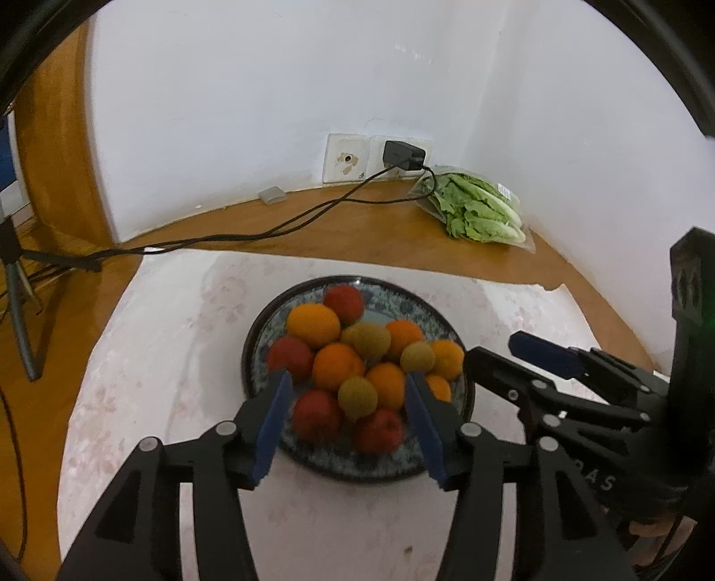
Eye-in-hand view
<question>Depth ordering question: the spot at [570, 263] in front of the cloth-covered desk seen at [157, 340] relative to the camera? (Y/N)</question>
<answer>N.</answer>
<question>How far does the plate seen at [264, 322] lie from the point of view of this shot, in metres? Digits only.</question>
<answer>0.202</answer>
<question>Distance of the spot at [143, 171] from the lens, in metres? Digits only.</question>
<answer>0.234</answer>
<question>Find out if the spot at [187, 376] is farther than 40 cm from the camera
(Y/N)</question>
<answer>N.</answer>
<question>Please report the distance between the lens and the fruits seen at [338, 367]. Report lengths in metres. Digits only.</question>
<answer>0.168</answer>
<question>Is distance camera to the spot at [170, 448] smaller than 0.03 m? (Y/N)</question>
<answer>N.</answer>
